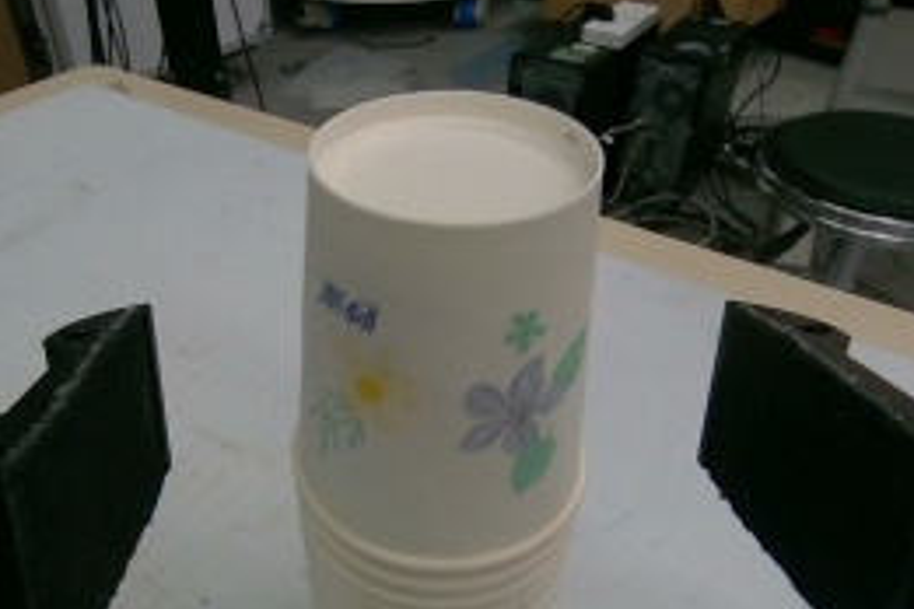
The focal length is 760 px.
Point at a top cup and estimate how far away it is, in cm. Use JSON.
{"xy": [453, 173], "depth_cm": 13.7}
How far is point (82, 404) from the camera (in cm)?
8.6
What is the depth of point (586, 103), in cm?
154.8
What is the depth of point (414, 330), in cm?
13.4
